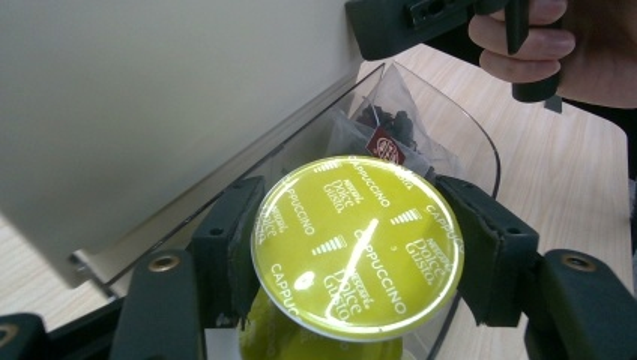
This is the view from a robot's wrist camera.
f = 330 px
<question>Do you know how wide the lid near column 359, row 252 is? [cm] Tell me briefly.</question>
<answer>Roughly 4.8cm.</answer>
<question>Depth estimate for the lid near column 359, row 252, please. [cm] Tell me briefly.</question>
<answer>Looks like 7.0cm.</answer>
